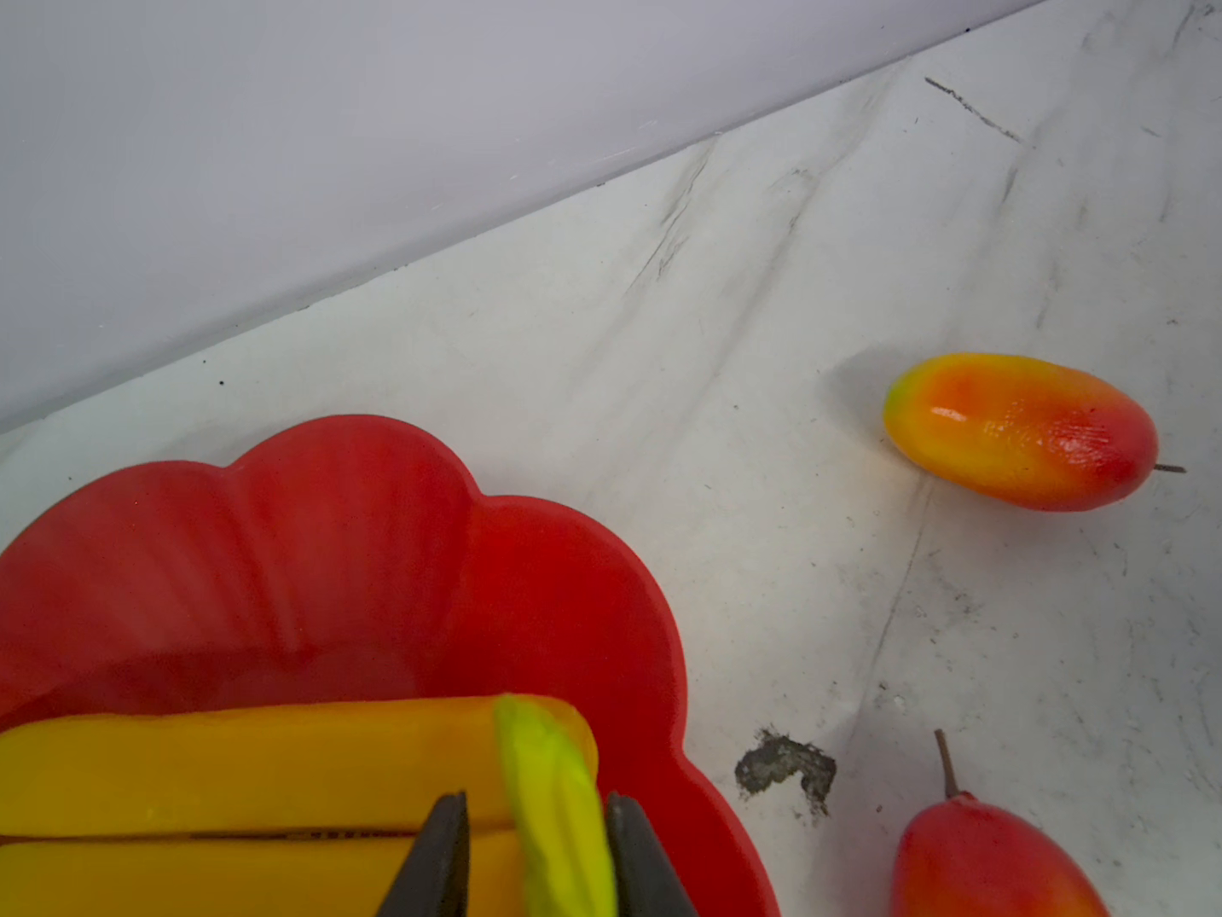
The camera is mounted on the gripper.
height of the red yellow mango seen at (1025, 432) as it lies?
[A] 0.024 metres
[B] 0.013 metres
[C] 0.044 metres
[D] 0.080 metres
C

